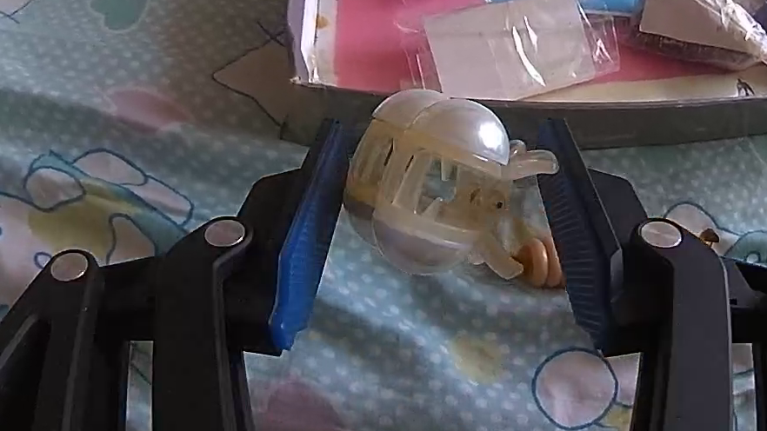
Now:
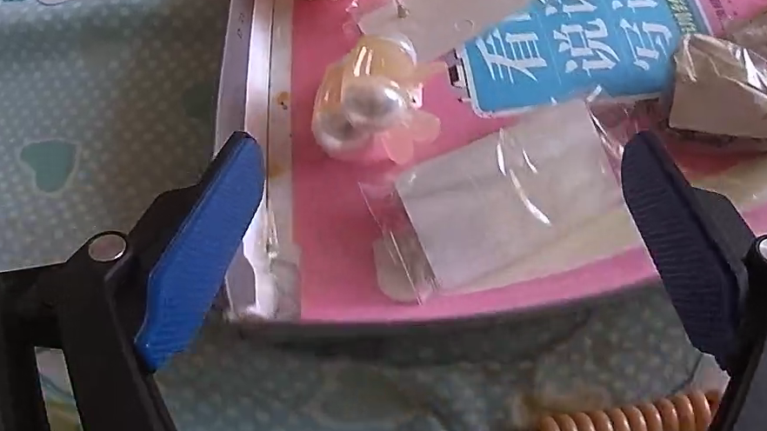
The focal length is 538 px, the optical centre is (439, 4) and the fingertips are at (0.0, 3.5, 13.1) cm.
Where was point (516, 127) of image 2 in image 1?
[520, 1]
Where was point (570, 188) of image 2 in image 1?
[556, 58]
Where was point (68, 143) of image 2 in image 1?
out of view
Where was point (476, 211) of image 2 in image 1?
[484, 51]
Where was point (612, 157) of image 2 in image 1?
[592, 42]
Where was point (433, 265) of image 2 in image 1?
[443, 85]
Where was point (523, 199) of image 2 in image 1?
[520, 53]
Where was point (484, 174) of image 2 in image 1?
[493, 29]
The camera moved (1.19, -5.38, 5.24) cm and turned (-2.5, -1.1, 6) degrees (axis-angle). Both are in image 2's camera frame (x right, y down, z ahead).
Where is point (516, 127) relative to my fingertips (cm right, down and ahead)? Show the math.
Match in image 1: (520, 1)
Lens distortion: small
Without the rotation = (520, 1) rotated by (2.5, 1.1, -6) degrees = (529, -32)
Shift in y = -32 - 127 = -159 px
Pixels from centre = -32 - 4 = -36 px
Depth = (focal length × move down - pixels from centre × move ahead) / shift = (538 × (-5.38) - (-36) × 5.24) / (-159) = (-2894.44 - (-188.64)) / (-159) = -2705.8 / (-159) = 17.0 cm
Right of the camera = (x - centre x) × depth / focal length = (516 - 439) × 17.0 / 538 = 2.4 cm
Down from the camera = (y - centre y) × depth / focal length = (127 - 4) × 17.0 / 538 = 3.9 cm
Offset = (right, down, depth) - fingertips = (2.4, 3.9, 17.0) - (0.0, 3.5, 13.1) = (2.4, 0.4, 3.9) cm
Would closing now pinch that exact spot? no
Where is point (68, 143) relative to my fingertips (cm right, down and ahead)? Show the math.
Match in image 1: out of view, so can't triangulate
Depth by eye ≈ 16.8 cm
Right of the camera ≈ -14.5 cm
Down from the camera ≈ 5.5 cm
Offset = (right, down, depth) - fingertips = (-14.5, 5.5, 16.8) - (0.0, 3.5, 13.1) = (-14.5, 2.0, 3.7) cm
Would closing now pinch that exact spot? no
